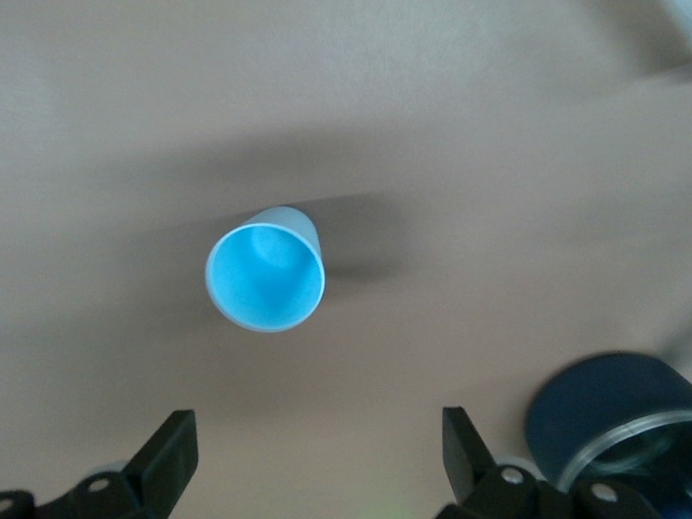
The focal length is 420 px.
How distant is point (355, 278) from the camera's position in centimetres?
36.1

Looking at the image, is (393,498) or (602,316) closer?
(602,316)

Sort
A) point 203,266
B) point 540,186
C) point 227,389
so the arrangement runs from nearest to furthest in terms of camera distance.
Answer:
point 540,186 → point 203,266 → point 227,389

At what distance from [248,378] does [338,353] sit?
0.304ft

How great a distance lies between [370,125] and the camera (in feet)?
1.027

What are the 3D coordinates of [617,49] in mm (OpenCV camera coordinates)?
(189, -149, 291)

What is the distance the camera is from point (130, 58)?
29.6 centimetres

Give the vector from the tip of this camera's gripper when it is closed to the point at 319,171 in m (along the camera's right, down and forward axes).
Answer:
(-0.012, -0.130, 0.162)

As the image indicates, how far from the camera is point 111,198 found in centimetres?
33.5

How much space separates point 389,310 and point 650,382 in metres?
0.227

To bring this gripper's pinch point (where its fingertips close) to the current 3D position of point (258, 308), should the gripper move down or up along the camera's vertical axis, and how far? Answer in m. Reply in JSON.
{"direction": "up", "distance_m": 0.025}

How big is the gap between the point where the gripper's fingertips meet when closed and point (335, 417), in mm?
274

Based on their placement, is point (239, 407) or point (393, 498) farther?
point (393, 498)

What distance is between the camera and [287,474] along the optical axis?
450 millimetres

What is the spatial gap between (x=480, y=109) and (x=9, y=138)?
35.8cm

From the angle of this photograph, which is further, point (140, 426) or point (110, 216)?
point (140, 426)

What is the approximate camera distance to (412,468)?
0.446 metres

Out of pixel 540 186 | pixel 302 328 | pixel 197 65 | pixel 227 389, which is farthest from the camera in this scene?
pixel 227 389

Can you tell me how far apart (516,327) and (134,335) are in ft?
1.147

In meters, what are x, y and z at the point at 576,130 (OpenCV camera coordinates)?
(0.172, -0.099, 0.312)

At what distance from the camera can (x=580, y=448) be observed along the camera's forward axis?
31.9cm

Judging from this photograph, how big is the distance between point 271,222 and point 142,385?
24.7 centimetres

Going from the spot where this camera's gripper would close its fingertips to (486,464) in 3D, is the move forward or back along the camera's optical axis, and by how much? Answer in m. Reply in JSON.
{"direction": "back", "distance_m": 0.051}

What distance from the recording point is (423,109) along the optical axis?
12.14 inches

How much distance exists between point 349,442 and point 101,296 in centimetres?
27.8

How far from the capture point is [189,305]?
0.372m

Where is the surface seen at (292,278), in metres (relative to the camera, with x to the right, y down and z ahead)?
(-0.047, 0.014, 0.348)
